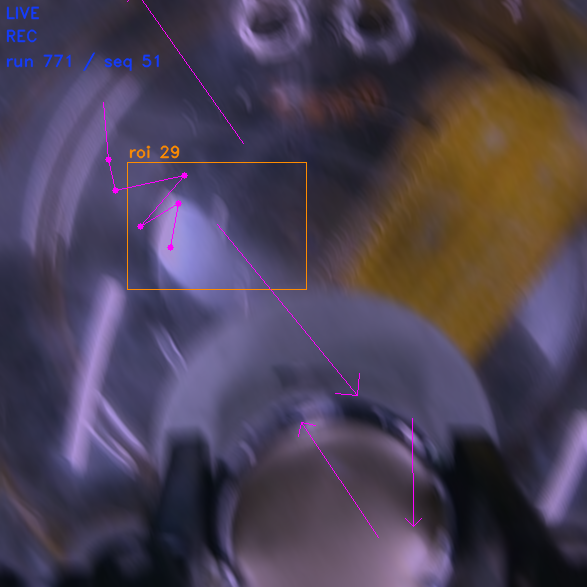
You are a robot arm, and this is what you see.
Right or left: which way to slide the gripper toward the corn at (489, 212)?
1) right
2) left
1)
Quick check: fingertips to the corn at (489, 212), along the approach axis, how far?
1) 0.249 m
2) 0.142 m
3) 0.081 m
3)
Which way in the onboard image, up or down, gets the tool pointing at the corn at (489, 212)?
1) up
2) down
1)
